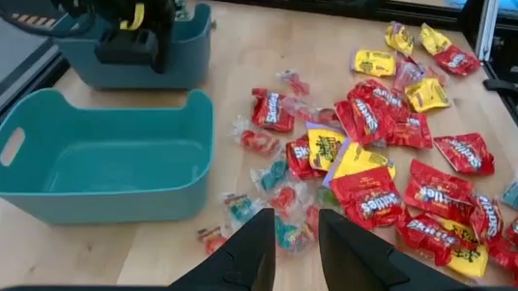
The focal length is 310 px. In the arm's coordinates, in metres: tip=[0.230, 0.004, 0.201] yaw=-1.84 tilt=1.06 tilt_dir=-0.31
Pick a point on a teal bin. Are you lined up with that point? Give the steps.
Teal bin: at (109, 164)
Spot straight below the gripper: below the picture
Error right in the picture ~ -0.195 m
Error up in the picture ~ 0.193 m
Picture right, in the arm's axes = (cos(yaw), sin(yaw)) = (cos(-1.84), sin(-1.84)) = (-0.266, -0.964)
Picture up, in the arm's axes = (-sin(yaw), cos(yaw)) = (0.964, -0.266)
Move = error right * picture right + error up * picture up = -0.195 * (-0.266, -0.964) + 0.193 * (0.964, -0.266) = (0.238, 0.137) m
New position = tip + move = (0.230, 0.004) + (0.238, 0.137) = (0.468, 0.141) m
Distance to move = sqrt(0.238**2 + 0.137**2) = 0.275 m
Lined up (within 0.02 m)? 0.275 >= 0.02, so no
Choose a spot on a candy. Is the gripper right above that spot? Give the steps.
Candy: at (438, 192)
Spot straight below the gripper: below the picture
Error right in the picture ~ 0.204 m
Error up in the picture ~ 0.167 m
Picture right, in the arm's axes = (cos(yaw), sin(yaw)) = (cos(-1.84), sin(-1.84)) = (-0.266, -0.964)
Picture up, in the arm's axes = (-sin(yaw), cos(yaw)) = (0.964, -0.266)
Move = error right * picture right + error up * picture up = 0.204 * (-0.266, -0.964) + 0.167 * (0.964, -0.266) = (0.107, -0.241) m
New position = tip + move = (0.230, 0.004) + (0.107, -0.241) = (0.337, -0.237) m
Distance to move = sqrt(0.107**2 + (-0.241)**2) = 0.264 m
Lined up (within 0.02 m)? 0.264 >= 0.02, so no
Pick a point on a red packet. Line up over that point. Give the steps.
Red packet: at (463, 149)
Spot straight below the gripper: below the picture
Error right in the picture ~ 0.268 m
Error up in the picture ~ 0.244 m
Picture right, in the arm's axes = (cos(yaw), sin(yaw)) = (cos(-1.84), sin(-1.84)) = (-0.266, -0.964)
Picture up, in the arm's axes = (-sin(yaw), cos(yaw)) = (0.964, -0.266)
Move = error right * picture right + error up * picture up = 0.268 * (-0.266, -0.964) + 0.244 * (0.964, -0.266) = (0.164, -0.323) m
New position = tip + move = (0.230, 0.004) + (0.164, -0.323) = (0.394, -0.319) m
Distance to move = sqrt(0.164**2 + (-0.323)**2) = 0.362 m
Lined up before the move (within 0.02 m)? 0.362 >= 0.02, so no
